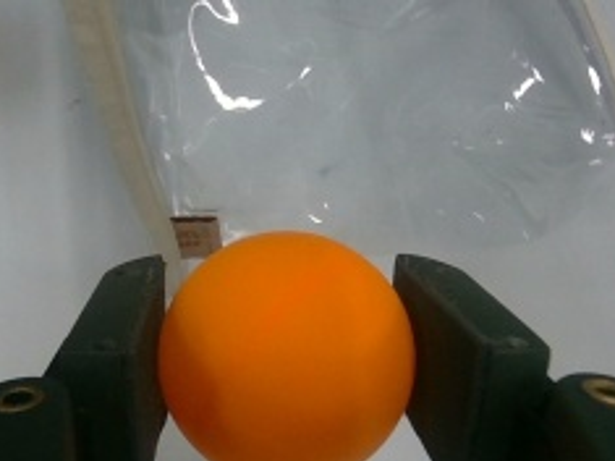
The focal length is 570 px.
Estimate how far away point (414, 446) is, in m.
0.235
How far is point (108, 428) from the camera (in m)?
0.079
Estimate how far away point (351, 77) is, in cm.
29.1
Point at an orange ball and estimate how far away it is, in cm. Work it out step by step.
Location: (283, 333)
Endpoints: (196, 448), (376, 268)
Size in the image = sqrt((376 - 196)^2 + (448 - 268)^2) = 255 px
Real size: about 4.2 cm
Depth = focal length * real size / size in the image = 570 * 4.2 / 255 = 9.4 cm
